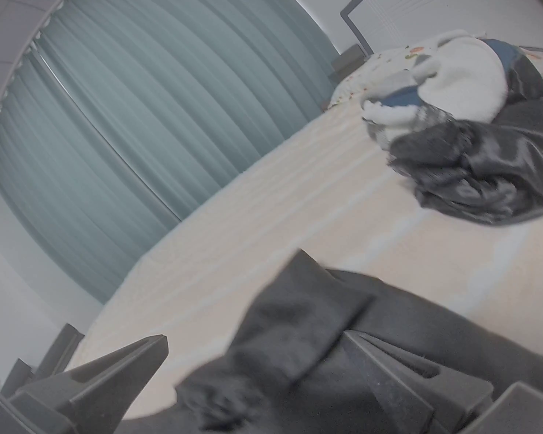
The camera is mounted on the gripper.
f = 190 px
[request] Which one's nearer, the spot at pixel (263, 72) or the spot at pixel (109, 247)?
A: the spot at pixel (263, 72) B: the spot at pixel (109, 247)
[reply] A
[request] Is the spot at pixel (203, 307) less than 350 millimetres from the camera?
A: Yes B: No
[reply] A
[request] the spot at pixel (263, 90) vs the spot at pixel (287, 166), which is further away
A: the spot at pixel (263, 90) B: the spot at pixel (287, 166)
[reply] A
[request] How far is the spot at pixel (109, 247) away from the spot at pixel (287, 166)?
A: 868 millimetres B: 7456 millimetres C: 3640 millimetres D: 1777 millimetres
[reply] D
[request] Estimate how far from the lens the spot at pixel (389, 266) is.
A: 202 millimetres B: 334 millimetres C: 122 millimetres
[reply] C
